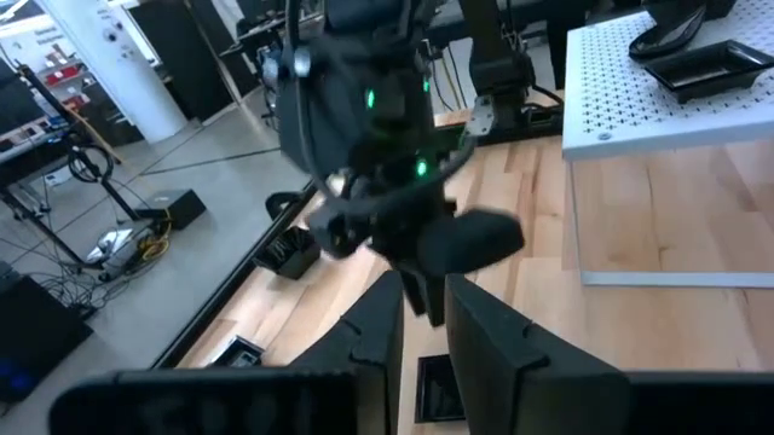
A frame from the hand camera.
### Compute the lateral displacement of the white perforated metal tray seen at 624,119 from the center of the fingertips.
The left-right offset of the white perforated metal tray with respect to the end effector is 0.174 metres right.

### What's the distance from my viewpoint to the tiny dark square plate seen at 721,67?
The camera sees the tiny dark square plate seen at 721,67 at a depth of 0.291 metres.

### What's the remaining forward stroke to the white perforated metal tray?
Along the tool axis, the white perforated metal tray sits beyond the tool tip by 0.219 metres.

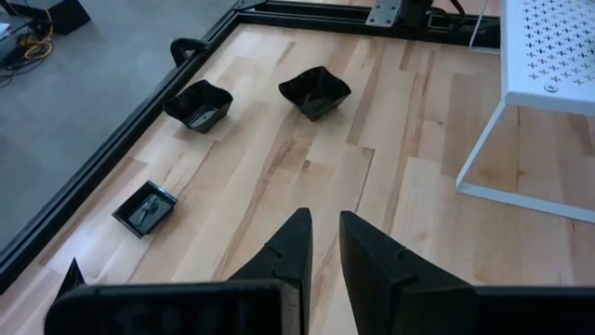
### Compute the lateral displacement of the white perforated tray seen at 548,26 from the center of the fingertips.
The left-right offset of the white perforated tray with respect to the end effector is 0.233 metres right.

### What's the distance from my viewpoint to the white perforated tray?
The camera sees the white perforated tray at a depth of 0.292 metres.

